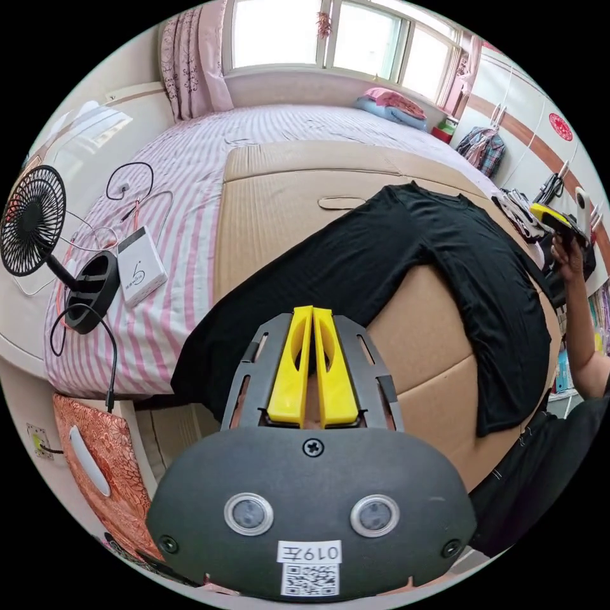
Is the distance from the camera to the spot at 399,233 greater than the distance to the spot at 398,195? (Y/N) N
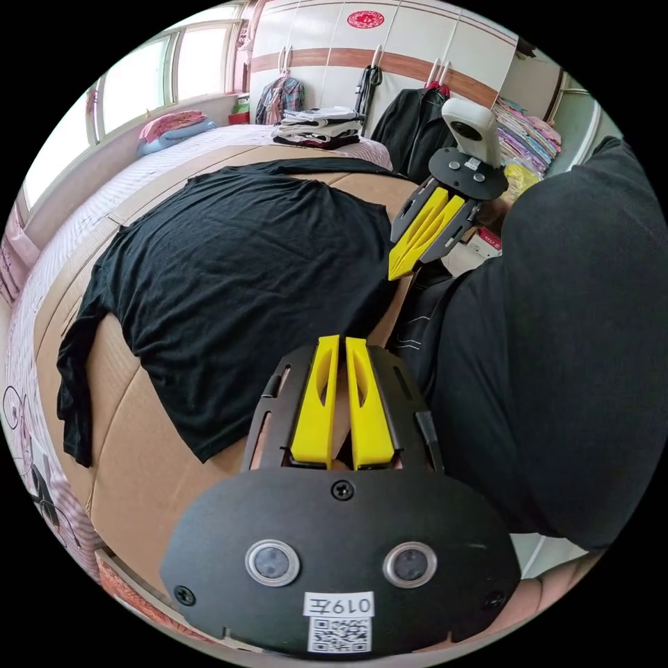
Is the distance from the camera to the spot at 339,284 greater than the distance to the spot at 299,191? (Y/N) N
